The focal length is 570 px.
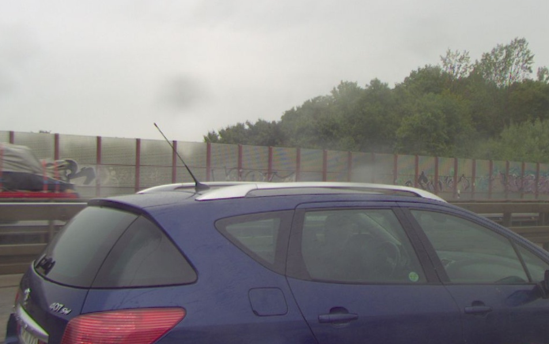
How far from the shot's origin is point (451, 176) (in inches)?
1653

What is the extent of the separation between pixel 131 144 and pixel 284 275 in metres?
27.1

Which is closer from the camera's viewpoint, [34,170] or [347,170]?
[34,170]

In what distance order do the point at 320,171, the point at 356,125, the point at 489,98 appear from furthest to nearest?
the point at 489,98, the point at 356,125, the point at 320,171

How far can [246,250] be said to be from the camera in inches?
99.7

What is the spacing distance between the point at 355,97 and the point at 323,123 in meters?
10.2

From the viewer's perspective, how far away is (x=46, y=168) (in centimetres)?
1452

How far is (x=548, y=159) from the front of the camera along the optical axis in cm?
5940

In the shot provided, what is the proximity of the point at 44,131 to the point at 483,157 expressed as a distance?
51915mm

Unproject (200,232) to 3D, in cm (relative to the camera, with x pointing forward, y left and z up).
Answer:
(247, 33, -26)

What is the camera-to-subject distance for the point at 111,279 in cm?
203

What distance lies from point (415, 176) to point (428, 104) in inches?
662

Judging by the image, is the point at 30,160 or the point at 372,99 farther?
the point at 372,99

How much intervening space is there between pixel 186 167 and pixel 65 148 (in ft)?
50.6

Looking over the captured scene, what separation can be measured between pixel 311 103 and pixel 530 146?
93.6 ft

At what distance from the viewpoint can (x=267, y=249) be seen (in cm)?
262

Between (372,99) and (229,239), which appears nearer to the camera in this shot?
(229,239)

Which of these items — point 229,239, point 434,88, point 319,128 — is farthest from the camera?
point 434,88

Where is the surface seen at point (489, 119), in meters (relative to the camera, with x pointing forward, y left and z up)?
(71.80, -26.77, 6.19)

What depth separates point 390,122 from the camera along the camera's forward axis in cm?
6469

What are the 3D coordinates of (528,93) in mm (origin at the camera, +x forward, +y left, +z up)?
(71170, -31198, 9281)

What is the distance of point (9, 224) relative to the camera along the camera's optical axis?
83.3 inches

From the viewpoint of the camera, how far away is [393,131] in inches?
2248
